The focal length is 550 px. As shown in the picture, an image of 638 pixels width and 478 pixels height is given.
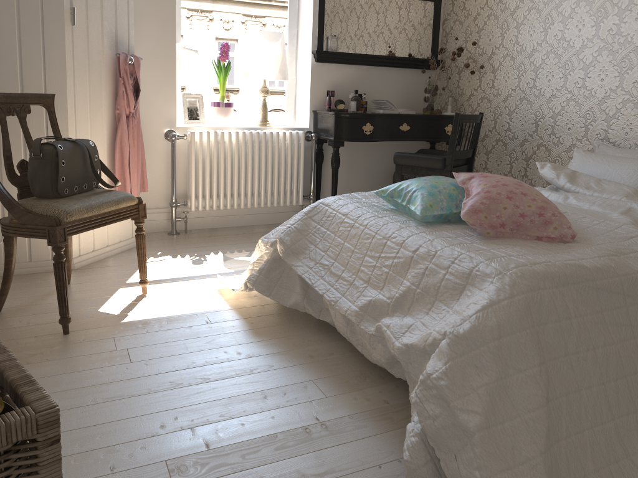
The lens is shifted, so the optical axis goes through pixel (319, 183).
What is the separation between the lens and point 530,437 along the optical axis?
44.8 inches

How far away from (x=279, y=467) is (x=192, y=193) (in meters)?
2.36

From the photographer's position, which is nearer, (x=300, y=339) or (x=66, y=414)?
(x=66, y=414)

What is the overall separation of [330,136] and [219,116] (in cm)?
77

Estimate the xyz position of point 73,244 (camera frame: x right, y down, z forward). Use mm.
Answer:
(-1260, 314, 2817)

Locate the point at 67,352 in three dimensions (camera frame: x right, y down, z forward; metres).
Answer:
(-0.88, 0.59, 1.93)

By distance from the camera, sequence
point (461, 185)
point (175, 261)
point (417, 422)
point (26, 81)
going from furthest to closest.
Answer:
point (175, 261) → point (26, 81) → point (461, 185) → point (417, 422)

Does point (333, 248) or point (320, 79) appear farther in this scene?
point (320, 79)

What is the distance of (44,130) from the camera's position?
8.78 feet

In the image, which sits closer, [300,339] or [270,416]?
[270,416]

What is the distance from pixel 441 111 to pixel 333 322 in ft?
8.89

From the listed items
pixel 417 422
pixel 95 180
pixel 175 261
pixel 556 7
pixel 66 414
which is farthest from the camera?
pixel 556 7

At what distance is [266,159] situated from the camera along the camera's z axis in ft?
12.3

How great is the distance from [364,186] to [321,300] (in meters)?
2.18

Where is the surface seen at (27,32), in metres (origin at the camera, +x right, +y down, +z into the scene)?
(-1.37, -0.71, 2.58)

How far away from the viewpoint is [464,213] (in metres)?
1.72

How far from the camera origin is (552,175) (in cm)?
274

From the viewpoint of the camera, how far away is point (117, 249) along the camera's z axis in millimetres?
3118

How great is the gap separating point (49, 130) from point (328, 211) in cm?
147

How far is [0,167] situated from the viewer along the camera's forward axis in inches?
103

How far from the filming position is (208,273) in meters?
2.83

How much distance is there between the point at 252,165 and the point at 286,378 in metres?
2.12

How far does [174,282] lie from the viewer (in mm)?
2686
